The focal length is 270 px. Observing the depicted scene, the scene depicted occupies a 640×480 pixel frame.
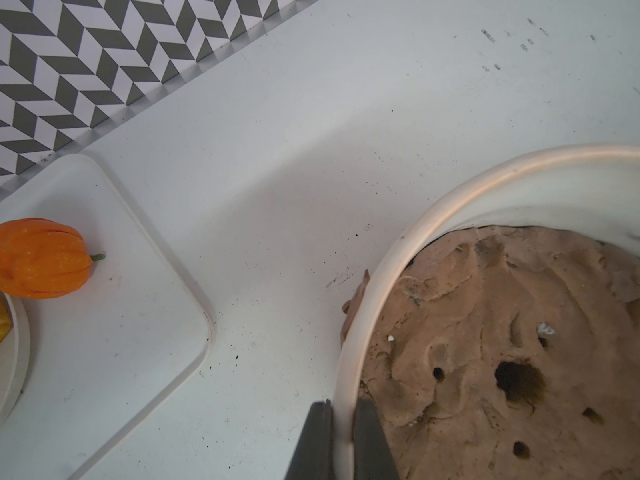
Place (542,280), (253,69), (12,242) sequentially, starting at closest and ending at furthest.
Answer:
(542,280), (12,242), (253,69)

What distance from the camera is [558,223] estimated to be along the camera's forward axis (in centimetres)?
12.7

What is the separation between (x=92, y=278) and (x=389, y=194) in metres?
0.30

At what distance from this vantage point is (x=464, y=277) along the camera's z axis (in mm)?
125

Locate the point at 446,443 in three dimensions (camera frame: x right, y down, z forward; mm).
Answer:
(52, 79, 108)

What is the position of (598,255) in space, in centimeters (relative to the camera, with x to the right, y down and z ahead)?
(13.0, 0.7, 12.5)

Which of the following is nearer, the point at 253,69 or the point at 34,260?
the point at 34,260

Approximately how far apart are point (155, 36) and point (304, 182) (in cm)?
24.0

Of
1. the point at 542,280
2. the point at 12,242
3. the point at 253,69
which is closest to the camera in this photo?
the point at 542,280

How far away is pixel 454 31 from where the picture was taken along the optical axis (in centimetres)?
32.5

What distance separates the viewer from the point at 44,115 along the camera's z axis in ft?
1.01

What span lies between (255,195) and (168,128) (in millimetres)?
144

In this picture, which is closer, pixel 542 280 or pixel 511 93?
pixel 542 280

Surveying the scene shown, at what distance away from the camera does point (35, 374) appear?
0.24m

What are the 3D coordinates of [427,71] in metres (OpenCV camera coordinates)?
(0.121, -0.176, 0.310)

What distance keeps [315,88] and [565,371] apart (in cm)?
31.6

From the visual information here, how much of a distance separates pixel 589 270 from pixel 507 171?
73mm

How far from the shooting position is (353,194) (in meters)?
0.27

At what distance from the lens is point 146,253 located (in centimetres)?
26.7

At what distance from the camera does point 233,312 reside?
242 mm

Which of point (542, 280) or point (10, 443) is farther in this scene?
point (10, 443)

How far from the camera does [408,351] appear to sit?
0.12 metres

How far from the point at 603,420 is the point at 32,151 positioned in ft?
1.76
